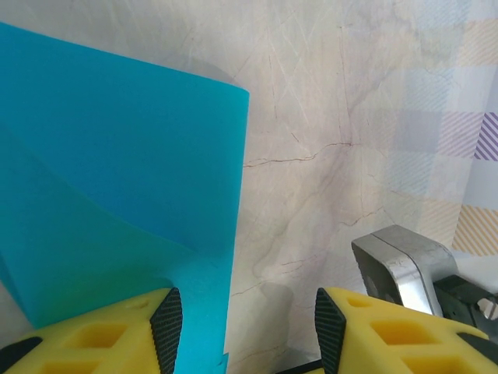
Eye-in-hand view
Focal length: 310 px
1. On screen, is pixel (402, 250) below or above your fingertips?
above
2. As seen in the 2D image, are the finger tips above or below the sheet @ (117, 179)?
below
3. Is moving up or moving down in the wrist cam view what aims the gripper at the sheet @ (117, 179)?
up
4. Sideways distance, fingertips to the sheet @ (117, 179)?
left 0.032 m
